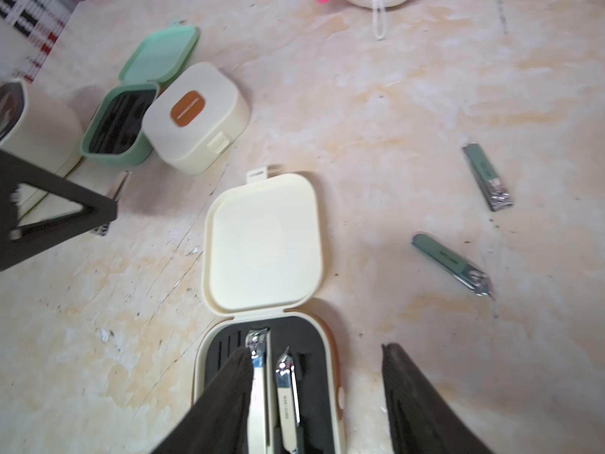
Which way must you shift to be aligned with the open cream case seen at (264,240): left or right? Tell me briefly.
Left, that's it.

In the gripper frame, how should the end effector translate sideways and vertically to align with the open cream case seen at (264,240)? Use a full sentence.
It's 4.7 centimetres left and 3.0 centimetres down in the gripper's frame.

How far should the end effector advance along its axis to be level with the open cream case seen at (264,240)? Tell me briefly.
About 14.2 centimetres along the axis.

